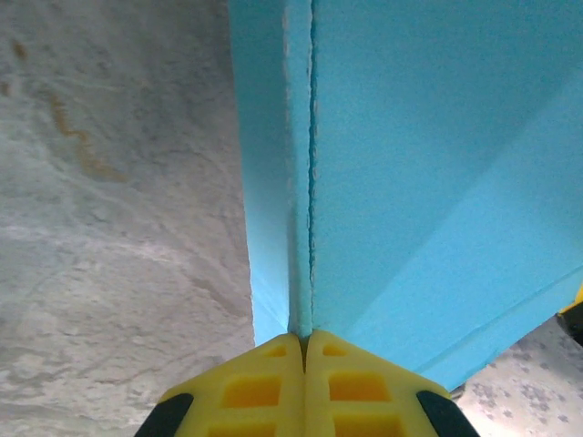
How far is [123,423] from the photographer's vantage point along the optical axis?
179 mm

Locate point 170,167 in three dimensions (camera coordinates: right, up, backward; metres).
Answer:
(-0.046, 0.019, -0.131)

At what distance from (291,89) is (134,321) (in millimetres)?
129

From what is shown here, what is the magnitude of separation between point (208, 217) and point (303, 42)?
3.84 inches

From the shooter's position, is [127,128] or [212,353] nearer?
[127,128]

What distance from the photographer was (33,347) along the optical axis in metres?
0.131

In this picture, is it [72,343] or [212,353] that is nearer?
[72,343]

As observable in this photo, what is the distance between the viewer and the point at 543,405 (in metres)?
0.641

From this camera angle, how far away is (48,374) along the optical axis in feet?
0.461

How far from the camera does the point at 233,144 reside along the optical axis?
14.2 cm

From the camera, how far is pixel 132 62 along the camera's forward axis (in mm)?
107

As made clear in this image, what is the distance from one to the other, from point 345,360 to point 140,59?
4.07 inches

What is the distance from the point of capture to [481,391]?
2.326 feet

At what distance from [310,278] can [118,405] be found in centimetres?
14.2

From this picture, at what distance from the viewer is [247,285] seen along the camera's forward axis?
0.610 feet

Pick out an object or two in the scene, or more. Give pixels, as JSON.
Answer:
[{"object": "paper box", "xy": [437, 182]}]

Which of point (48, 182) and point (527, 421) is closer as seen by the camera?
point (48, 182)

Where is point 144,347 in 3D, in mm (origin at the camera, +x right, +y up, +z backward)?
(-70, -59, -164)
